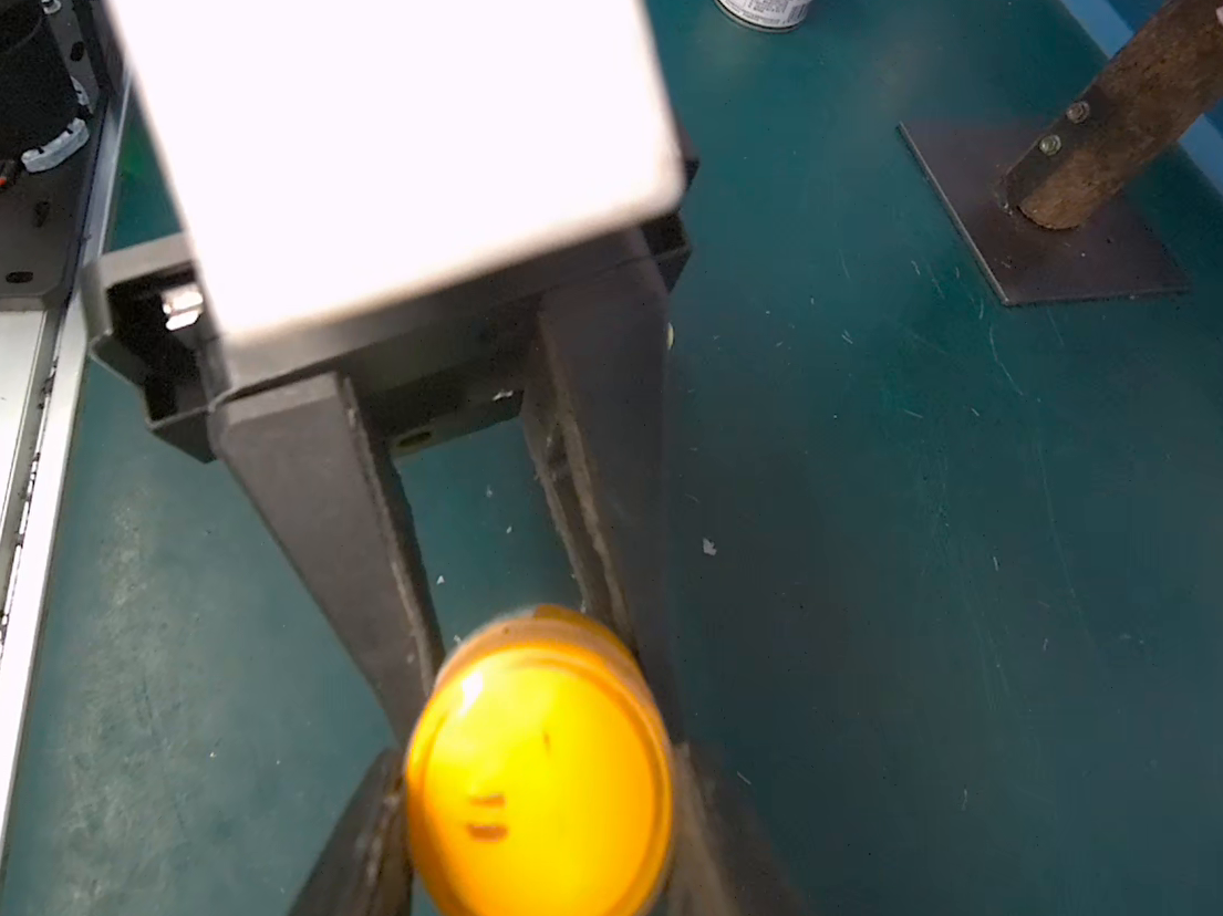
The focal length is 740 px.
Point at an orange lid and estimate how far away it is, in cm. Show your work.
Position in the image: (537, 789)
Opposite edges: (405, 797), (673, 775)
Span in pixels = √((673 - 405)² + (797 - 775)²) = 269 px
Actual span ≈ 3.2 cm
Depth = focal length × actual span / span in pixels = 740 × 3.2 / 269 = 8.8 cm
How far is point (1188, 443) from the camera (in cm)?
40.5
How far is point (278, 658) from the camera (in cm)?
27.8
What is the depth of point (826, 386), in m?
0.384
